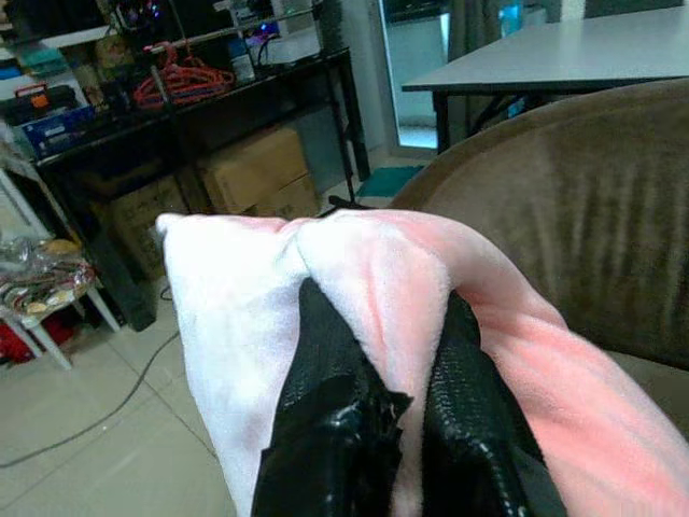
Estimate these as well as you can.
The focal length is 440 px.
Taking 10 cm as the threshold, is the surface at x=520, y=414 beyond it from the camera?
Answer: no
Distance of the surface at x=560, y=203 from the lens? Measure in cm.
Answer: 66.2 cm
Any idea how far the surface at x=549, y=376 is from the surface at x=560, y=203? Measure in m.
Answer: 0.632 m
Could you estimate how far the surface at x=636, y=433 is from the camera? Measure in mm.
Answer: 92 mm
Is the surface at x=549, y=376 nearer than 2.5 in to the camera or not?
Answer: no
